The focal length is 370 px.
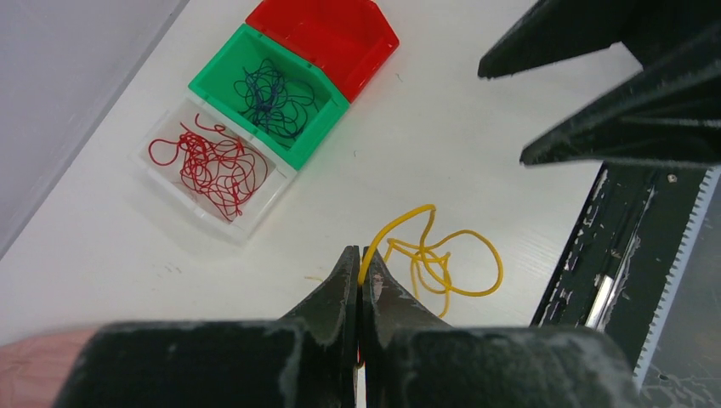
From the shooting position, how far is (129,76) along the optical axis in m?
0.602

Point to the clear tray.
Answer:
[174,127]

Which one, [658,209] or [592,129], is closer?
[592,129]

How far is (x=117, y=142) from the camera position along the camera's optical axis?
573 mm

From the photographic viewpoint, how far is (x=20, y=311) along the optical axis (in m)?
0.521

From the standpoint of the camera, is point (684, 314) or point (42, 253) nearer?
point (684, 314)

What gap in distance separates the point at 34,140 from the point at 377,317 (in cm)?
68.1

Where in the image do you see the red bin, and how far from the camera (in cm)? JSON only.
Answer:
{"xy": [341, 39], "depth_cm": 57.4}

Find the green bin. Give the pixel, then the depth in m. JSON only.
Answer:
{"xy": [319, 127], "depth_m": 0.501}

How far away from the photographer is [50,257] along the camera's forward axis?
537 mm

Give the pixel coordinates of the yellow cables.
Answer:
[439, 259]

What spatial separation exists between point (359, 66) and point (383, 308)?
47.7 centimetres

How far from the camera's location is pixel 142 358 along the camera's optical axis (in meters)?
0.031

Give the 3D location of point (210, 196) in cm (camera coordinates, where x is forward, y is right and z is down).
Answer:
(51.7, -22.1, -1.2)

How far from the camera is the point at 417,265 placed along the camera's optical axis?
1.587 feet

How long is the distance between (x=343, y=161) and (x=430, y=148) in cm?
12.6

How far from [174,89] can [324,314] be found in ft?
2.046

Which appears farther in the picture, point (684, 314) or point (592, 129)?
point (684, 314)

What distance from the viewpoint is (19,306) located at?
52.3 cm

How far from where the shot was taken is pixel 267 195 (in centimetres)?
48.6

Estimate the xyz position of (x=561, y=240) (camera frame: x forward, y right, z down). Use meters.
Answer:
(0.474, 0.252, 0.045)
